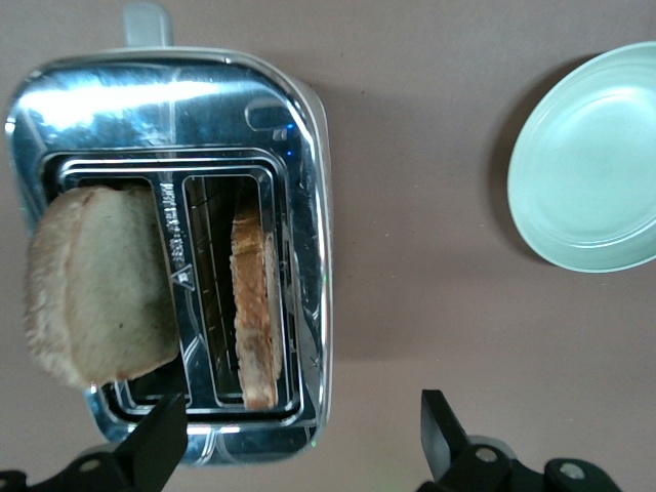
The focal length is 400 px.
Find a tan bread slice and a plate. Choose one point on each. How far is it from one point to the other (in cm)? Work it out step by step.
Tan bread slice: pixel (100, 327), depth ≈ 18.9 cm
Plate: pixel (581, 174), depth ≈ 36.3 cm
Difference in the image plane ≈ 35.8 cm
Depth difference = 36.3 - 18.9 = 17.4 cm
Total distance = √(difference in the image plane² + depth difference²) = √(35.8² + 17.4²) = 39.8 cm
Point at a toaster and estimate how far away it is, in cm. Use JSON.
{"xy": [192, 123], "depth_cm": 17.9}
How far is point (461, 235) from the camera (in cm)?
39.3
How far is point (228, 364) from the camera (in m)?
0.249
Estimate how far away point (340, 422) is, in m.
0.478
